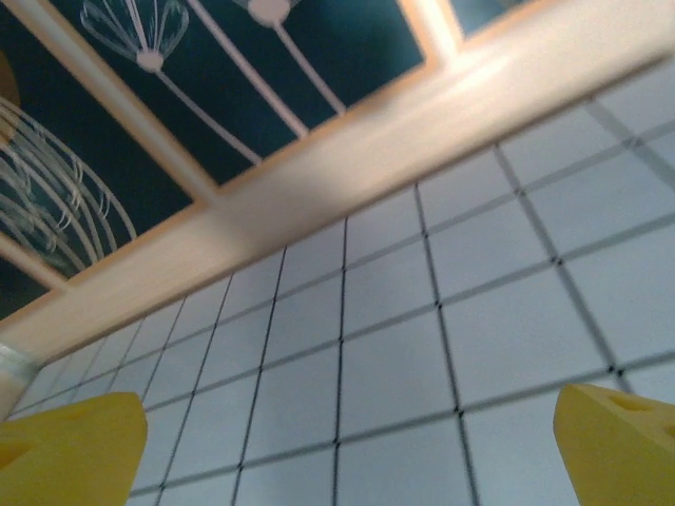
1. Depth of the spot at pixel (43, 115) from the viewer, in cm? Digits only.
51.4
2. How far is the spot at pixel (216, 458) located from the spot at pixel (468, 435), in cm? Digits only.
23.8
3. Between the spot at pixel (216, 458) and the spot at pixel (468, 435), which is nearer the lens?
spot at pixel (468, 435)
